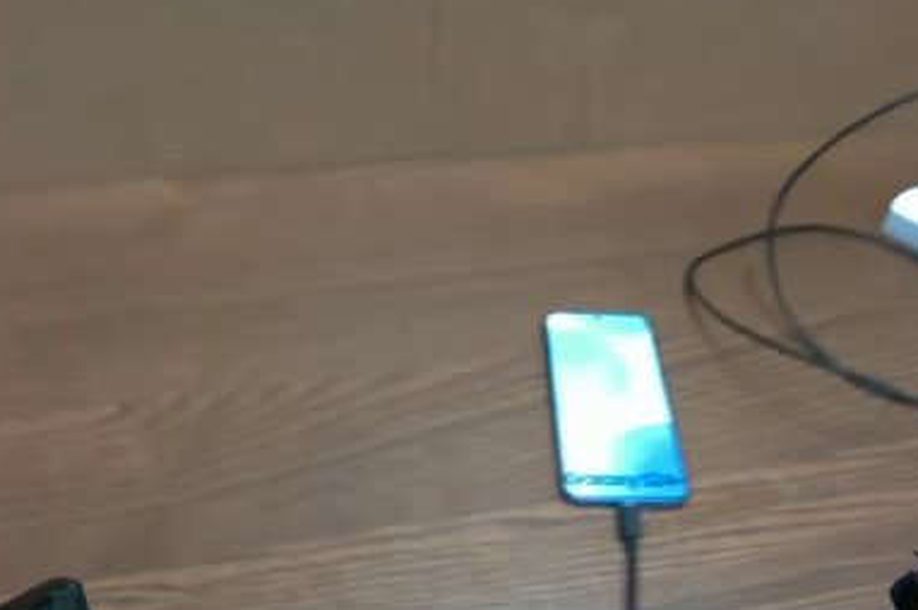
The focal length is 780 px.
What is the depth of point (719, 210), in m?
0.680
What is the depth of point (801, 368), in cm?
54.5
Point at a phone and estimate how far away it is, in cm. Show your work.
Position in the image: (611, 414)
Endpoints: (553, 417), (669, 402)
Size in the image = sqrt((669 - 553)^2 + (417 - 402)^2) = 117 px
Real size: about 7.7 cm
Distance from the camera = focal length * real size / size in the image = 780 * 7.7 / 117 = 51.3 cm
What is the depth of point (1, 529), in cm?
41.8
